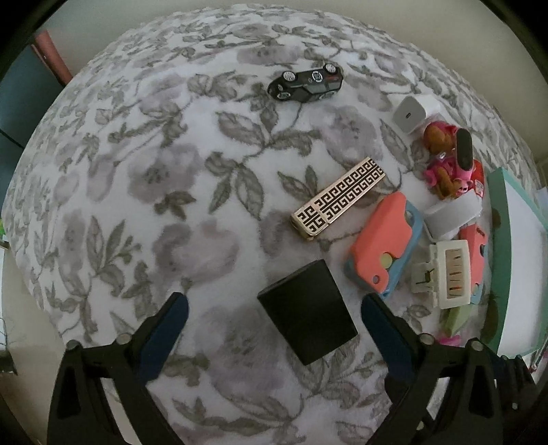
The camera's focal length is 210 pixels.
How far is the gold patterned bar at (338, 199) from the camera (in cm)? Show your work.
Real span ≈ 2.0 cm
Edges: (328, 186), (347, 209)
Apparent span = √((347 − 328)² + (209 − 186)²) = 30 px
Distance from the camera = focal length × real span ÷ apparent span = 210 × 2.0 ÷ 30 = 14.0 cm
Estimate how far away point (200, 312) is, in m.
0.13
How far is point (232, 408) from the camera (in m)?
0.12
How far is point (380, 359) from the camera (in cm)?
12.4
